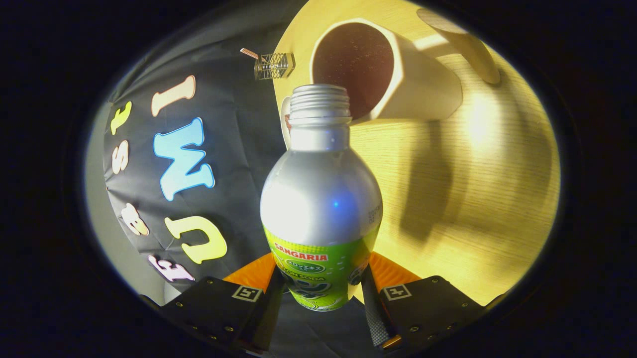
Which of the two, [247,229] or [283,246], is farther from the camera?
[247,229]

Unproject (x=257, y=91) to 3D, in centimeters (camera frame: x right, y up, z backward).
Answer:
(-27.9, 45.5, -53.8)

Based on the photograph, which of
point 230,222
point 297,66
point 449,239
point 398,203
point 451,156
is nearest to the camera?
point 451,156

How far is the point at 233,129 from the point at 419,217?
2.209 ft

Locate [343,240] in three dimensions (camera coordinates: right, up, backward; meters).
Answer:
(0.009, -0.028, -0.069)

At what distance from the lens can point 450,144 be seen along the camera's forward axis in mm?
131

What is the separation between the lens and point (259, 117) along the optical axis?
0.570 metres

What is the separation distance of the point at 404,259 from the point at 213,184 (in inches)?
26.86

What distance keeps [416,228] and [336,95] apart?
236 millimetres

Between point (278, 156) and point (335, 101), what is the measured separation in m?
0.605

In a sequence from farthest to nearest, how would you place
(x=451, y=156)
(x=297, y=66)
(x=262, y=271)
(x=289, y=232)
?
(x=297, y=66), (x=451, y=156), (x=262, y=271), (x=289, y=232)

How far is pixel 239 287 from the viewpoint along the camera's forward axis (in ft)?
0.223

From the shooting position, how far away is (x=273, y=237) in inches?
3.01

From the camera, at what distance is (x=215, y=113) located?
49.1 centimetres

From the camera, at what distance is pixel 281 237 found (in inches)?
2.83

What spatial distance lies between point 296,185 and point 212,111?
0.699m

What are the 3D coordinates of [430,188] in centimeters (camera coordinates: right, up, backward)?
(13.7, -0.4, -17.7)

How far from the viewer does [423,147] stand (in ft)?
0.537

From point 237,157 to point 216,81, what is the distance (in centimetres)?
43.7

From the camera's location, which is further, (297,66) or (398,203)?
(297,66)

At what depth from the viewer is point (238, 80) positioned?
48.6cm

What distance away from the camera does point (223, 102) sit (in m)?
0.492
